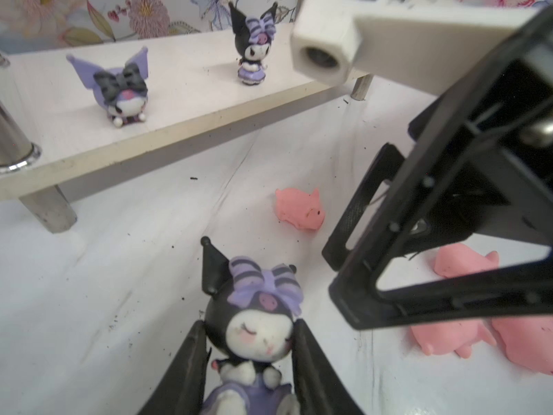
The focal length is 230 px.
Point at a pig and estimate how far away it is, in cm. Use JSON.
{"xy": [298, 208], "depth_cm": 20.6}
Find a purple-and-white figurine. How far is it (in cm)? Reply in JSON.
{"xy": [252, 309], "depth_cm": 8.4}
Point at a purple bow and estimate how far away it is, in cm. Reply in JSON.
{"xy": [275, 281], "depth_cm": 9.4}
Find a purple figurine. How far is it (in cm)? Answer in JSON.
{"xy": [119, 87], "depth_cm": 15.7}
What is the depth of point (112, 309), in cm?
16.0
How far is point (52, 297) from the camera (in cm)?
16.2
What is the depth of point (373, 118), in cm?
37.4
